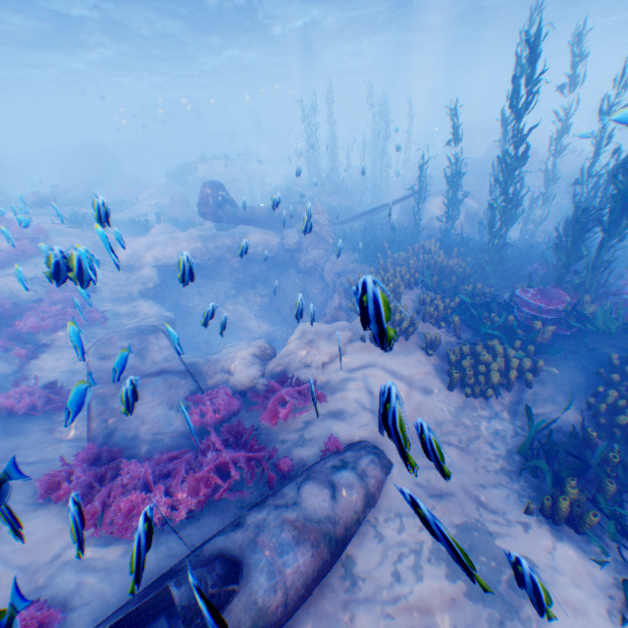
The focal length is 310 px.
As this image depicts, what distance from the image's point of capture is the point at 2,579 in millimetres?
4020

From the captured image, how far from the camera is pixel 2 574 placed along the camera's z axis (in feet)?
13.3

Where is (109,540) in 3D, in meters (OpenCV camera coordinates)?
(-2.98, 3.29, 4.57)

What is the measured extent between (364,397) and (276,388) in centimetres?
198

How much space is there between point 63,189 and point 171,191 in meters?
7.74

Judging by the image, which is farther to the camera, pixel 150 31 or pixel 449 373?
pixel 150 31

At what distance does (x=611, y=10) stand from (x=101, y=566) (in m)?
45.7

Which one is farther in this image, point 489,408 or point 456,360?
point 456,360

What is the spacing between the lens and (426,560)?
4336 millimetres

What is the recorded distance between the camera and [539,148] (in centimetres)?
2862

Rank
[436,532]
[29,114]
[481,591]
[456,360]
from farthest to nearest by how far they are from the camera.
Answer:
[29,114] → [456,360] → [481,591] → [436,532]

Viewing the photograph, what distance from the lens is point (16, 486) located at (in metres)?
5.39

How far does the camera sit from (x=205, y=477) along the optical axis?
5.19 m

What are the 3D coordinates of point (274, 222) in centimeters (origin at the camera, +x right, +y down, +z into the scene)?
(-212, -490, 1677)

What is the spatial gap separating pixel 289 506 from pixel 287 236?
40.0ft

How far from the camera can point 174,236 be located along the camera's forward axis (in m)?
16.5

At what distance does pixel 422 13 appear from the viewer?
79.1 ft

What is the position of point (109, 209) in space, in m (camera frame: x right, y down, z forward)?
(-3.31, -1.69, 5.09)

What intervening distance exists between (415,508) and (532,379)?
586cm

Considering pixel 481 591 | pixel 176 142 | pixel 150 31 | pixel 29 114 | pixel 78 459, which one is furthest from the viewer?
pixel 29 114

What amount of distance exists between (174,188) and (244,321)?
705 inches

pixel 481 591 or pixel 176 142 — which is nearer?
pixel 481 591

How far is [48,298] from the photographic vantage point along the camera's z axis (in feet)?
38.9
